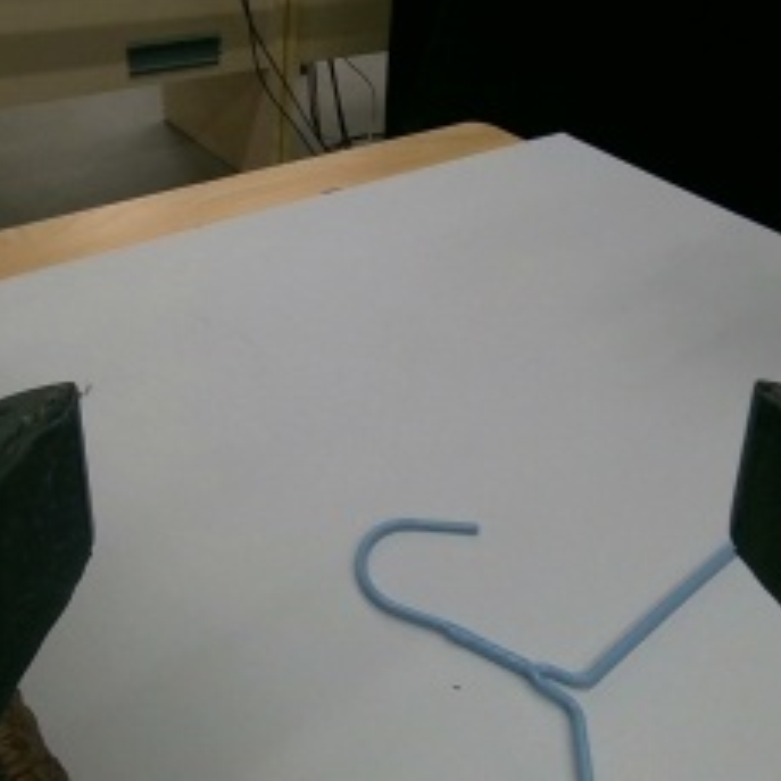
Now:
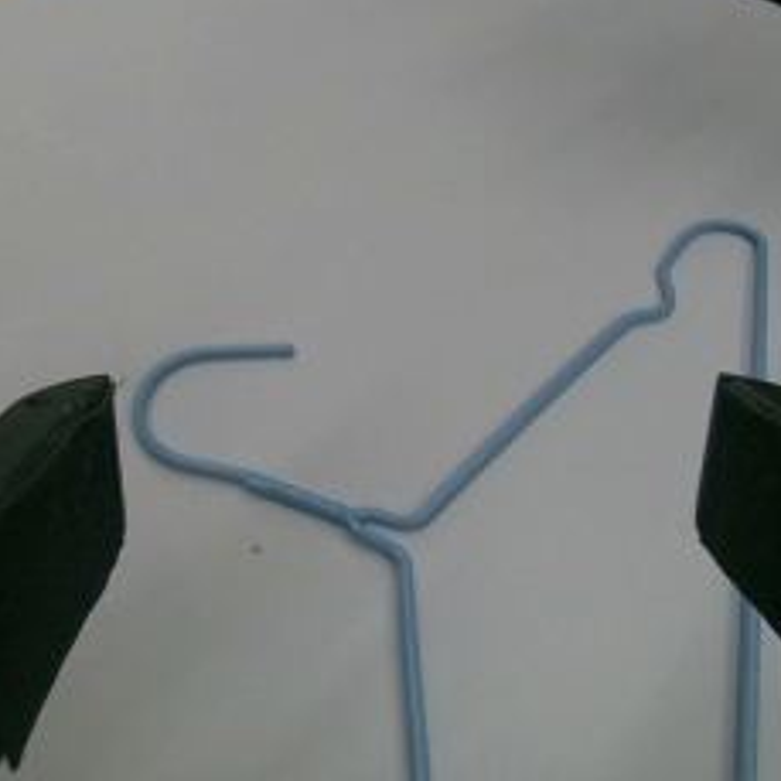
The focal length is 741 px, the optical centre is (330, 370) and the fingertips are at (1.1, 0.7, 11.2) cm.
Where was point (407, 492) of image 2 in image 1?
[577, 655]
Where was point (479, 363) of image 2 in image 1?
[630, 554]
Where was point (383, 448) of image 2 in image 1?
[555, 616]
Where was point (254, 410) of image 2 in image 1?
[449, 574]
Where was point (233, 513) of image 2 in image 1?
[437, 656]
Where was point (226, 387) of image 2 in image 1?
[427, 552]
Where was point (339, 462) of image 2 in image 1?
[520, 623]
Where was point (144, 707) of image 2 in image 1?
out of view
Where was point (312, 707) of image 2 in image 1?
out of view
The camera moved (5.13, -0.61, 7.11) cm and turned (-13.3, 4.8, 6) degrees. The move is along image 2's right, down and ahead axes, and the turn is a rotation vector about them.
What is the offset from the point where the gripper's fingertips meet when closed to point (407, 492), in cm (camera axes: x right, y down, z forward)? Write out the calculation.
In image 1: (577, 655)
Lens distortion: small
Without the rotation = (577, 655) rotated by (13.3, -4.8, -6) degrees = (516, 445)
Shift in x = 516 - 407 = 109 px
Pixels from centre = 516 - 330 = 186 px
Depth = (focal length * move right - pixels from centre * move ahead) / shift = (741 * 5.13 - 186 * 7.11) / 109 = (3801.33 - 1322.46) / 109 = 2478.87 / 109 = 22.7 cm
Right of the camera = (x - centre x) * depth / focal length = (407 - 330) * 22.7 / 741 = 2.4 cm
Down from the camera = (y - centre y) * depth / focal length = (492 - 370) * 22.7 / 741 = 3.7 cm
Offset = (right, down, depth) - fingertips = (2.4, 3.7, 22.7) - (1.1, 0.7, 11.2) = (1.3, 3.0, 11.5) cm
Is that point where the fingertips would close? no
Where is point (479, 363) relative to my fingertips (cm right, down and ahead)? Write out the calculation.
In image 1: (630, 554)
Lens distortion: small
Without the rotation = (630, 554) rotated by (13.3, -4.8, -6) degrees = (561, 349)
Shift in x = 561 - 479 = 82 px
Pixels from centre = 561 - 330 = 231 px
Depth = (focal length * move right - pixels from centre * move ahead) / shift = (741 * 5.13 - 231 * 7.11) / 82 = (3801.33 - 1642.41) / 82 = 2158.92 / 82 = 26.3 cm
Right of the camera = (x - centre x) * depth / focal length = (479 - 330) * 26.3 / 741 = 5.3 cm
Down from the camera = (y - centre y) * depth / focal length = (363 - 370) * 26.3 / 741 = -0.2 cm
Offset = (right, down, depth) - fingertips = (5.3, -0.2, 26.3) - (1.1, 0.7, 11.2) = (4.2, -0.9, 15.1) cm
Is that point where the fingertips would close? no
